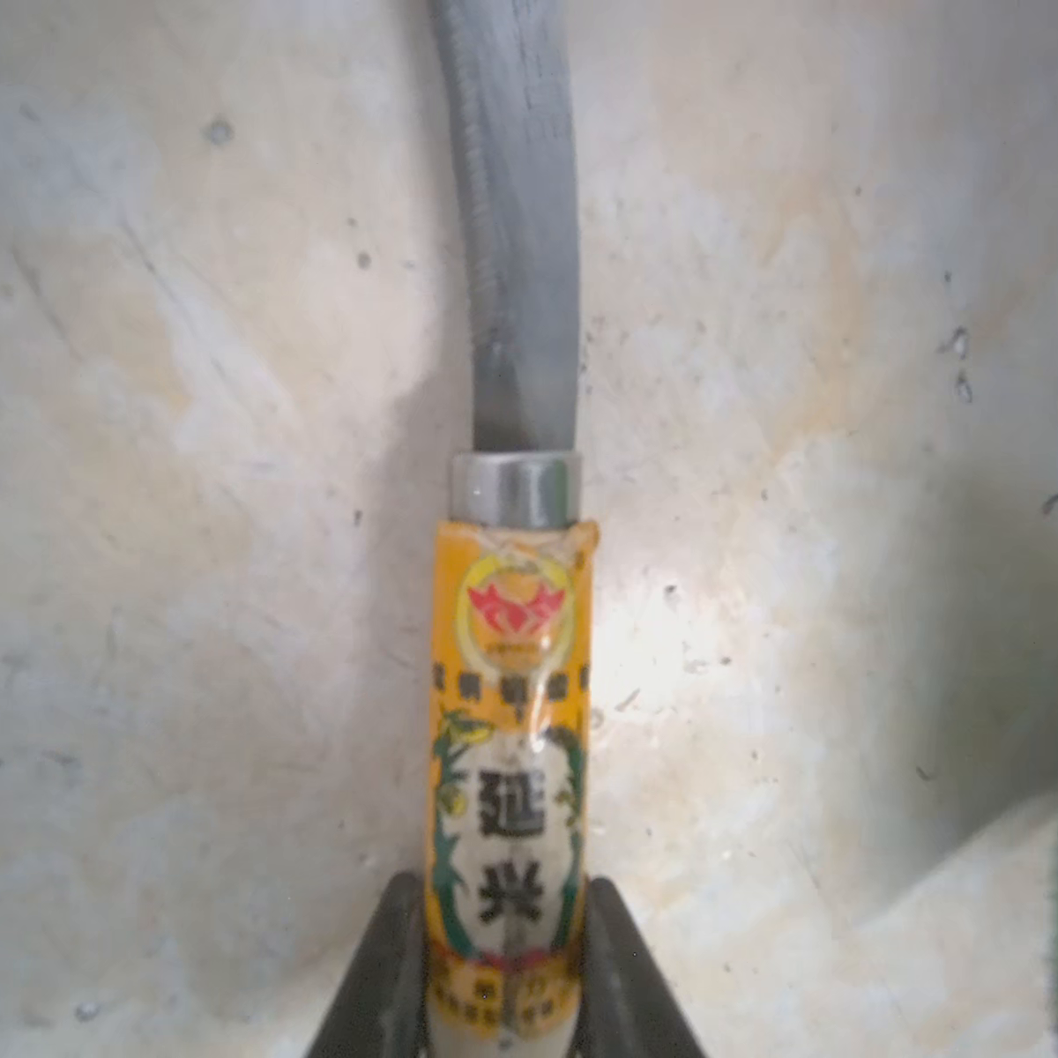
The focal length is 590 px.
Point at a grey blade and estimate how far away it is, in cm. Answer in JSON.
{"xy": [502, 38], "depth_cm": 6.9}
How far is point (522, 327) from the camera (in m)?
0.074
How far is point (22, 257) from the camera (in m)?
0.066
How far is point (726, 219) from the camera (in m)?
0.084
